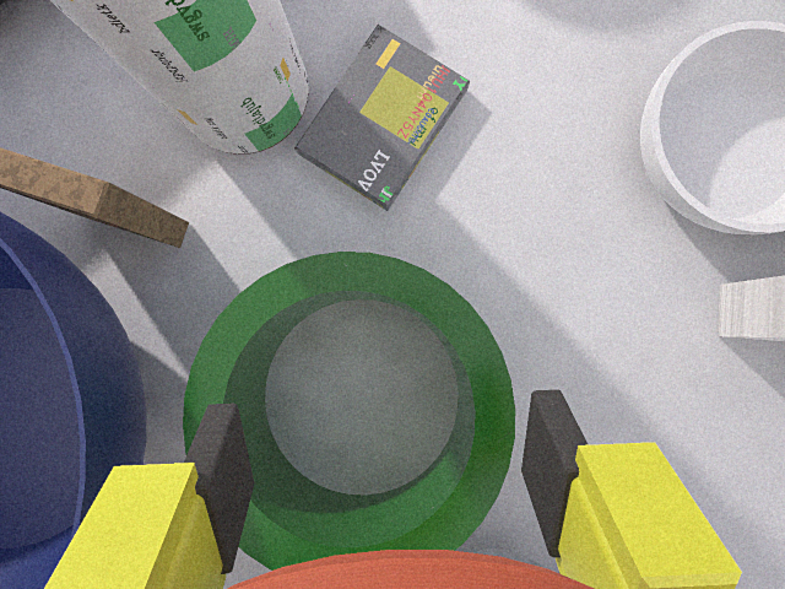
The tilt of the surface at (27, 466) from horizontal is 0°.
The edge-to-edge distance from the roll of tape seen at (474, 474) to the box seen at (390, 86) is 24 millimeters.
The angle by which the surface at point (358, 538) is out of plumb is 0°.
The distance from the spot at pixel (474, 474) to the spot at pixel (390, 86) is 145 millimeters.
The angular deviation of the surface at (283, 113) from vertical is 0°.
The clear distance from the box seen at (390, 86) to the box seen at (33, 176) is 52 millimeters.
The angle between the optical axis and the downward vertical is 4°.
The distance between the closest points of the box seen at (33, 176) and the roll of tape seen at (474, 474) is 44 millimeters.
